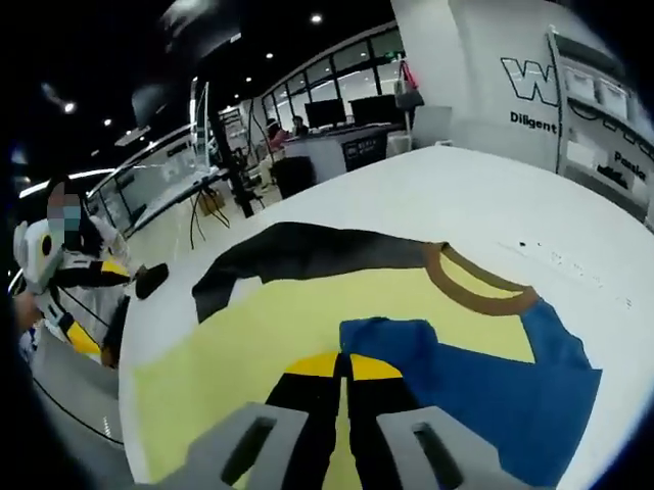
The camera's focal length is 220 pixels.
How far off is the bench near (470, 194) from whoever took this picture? 362 millimetres
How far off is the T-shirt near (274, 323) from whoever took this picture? 207 millimetres
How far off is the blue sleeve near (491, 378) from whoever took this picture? 114 millimetres
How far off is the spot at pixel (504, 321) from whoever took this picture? 148 millimetres
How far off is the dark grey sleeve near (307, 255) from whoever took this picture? 279 millimetres
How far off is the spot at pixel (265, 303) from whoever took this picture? 227 millimetres
